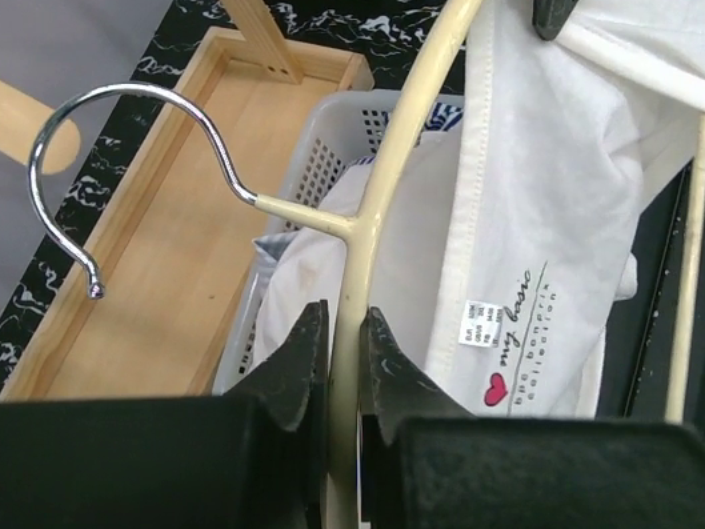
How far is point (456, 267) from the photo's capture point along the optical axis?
0.186m

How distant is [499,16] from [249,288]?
35.9cm

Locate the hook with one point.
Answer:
[209, 129]

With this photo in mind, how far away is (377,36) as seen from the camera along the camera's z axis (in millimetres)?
670

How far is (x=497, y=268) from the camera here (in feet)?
0.635

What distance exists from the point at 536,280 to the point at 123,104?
0.728 meters

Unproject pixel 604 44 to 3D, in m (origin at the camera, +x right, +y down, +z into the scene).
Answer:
(0.094, -0.082, 0.190)

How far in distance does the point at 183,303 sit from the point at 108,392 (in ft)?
0.437

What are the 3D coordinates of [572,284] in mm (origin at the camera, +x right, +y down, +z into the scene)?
(95, 9, 222)

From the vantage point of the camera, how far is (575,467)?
1.27 inches

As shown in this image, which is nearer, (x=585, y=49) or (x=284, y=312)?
(x=585, y=49)

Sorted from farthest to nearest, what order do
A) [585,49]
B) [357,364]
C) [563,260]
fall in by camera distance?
[563,260], [585,49], [357,364]

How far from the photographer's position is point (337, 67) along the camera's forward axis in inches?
24.51

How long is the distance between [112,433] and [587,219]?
215 millimetres

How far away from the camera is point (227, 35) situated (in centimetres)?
67.1

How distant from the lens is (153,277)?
2.096 ft

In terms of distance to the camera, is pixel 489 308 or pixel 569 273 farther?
pixel 569 273

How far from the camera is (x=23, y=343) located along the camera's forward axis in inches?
26.39
